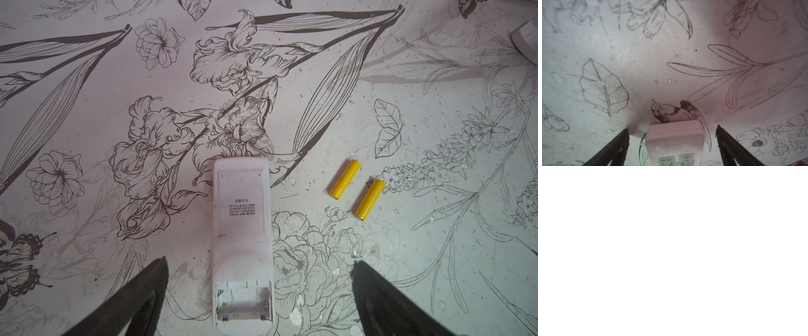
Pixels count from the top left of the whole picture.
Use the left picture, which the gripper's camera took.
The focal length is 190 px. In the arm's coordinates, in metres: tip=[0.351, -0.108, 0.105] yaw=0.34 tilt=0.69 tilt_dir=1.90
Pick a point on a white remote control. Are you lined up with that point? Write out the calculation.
White remote control: at (242, 227)
Spot straight below the gripper: (256, 244)
Error right in the image ≈ -0.014 m
Error up in the image ≈ 0.015 m
Image right, in the arm's axes = (cos(yaw), sin(yaw)) = (cos(0.34), sin(0.34)) = (0.943, 0.333)
Image up, in the arm's axes = (-sin(yaw), cos(yaw)) = (-0.333, 0.943)
Move = error right * image right + error up * image up = -0.014 * (0.943, 0.333) + 0.015 * (-0.333, 0.943) = (-0.018, 0.009) m
Target = tip + move = (0.351, -0.108) + (-0.018, 0.009) = (0.333, -0.099) m
Length of the move = sqrt((-0.018)^2 + 0.009^2) = 0.02012 m
Lined up (within 0.02 m)? 0.02012 >= 0.02, so no
